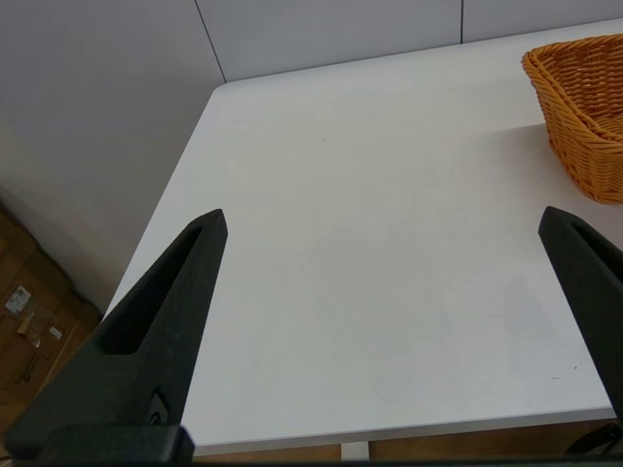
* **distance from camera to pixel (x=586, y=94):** 42 centimetres
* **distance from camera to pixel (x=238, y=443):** 28 centimetres
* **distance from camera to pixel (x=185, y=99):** 72 centimetres
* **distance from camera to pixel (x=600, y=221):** 34 centimetres
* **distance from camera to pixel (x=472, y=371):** 28 centimetres
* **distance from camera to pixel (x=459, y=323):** 30 centimetres
